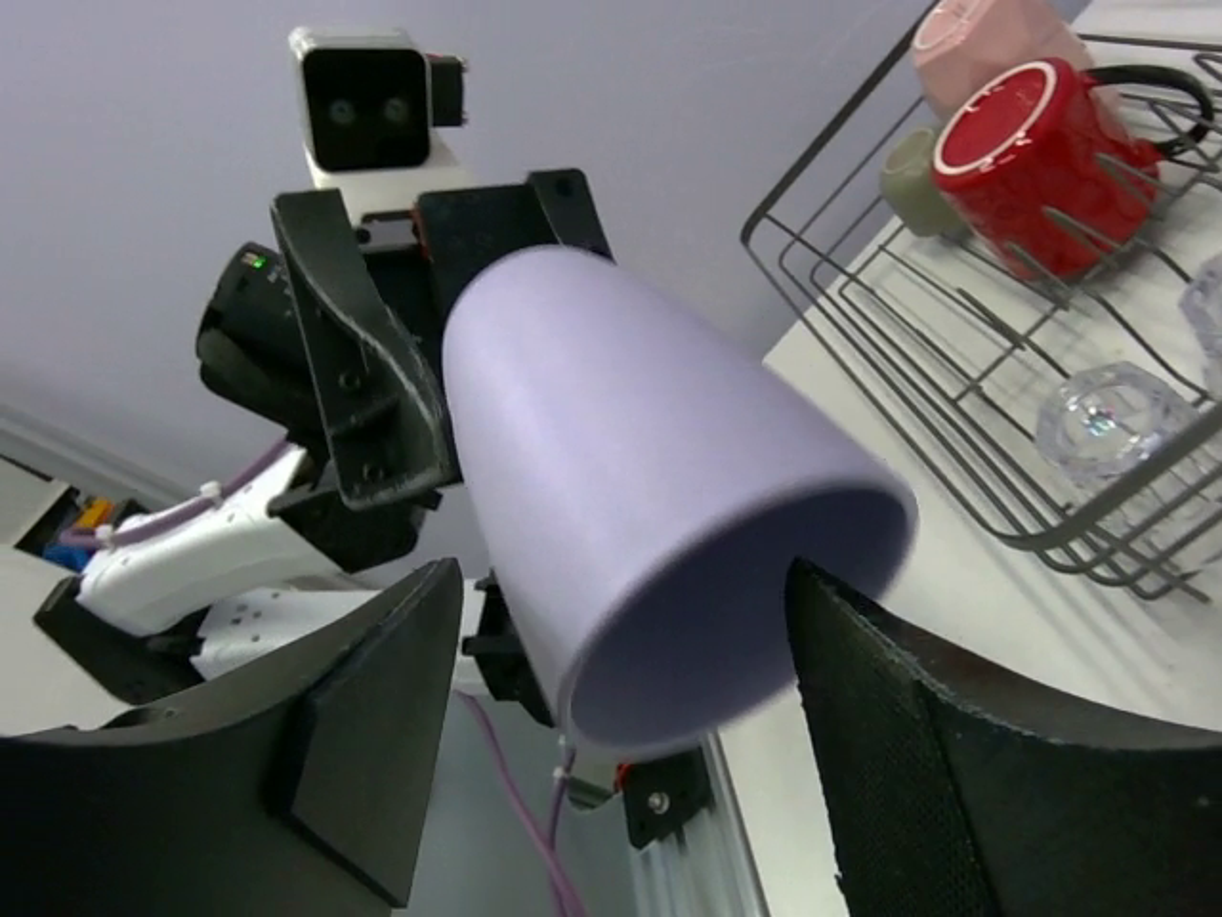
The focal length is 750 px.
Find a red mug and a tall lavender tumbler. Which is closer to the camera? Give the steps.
Red mug: at (1028, 157), depth: about 37.1 cm
Tall lavender tumbler: at (652, 478), depth: about 12.6 cm
Compare the depths: 12.6 < 37.1
Closer to the camera: tall lavender tumbler
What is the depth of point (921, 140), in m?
0.510
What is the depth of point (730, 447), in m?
0.126
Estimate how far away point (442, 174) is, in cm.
27.5
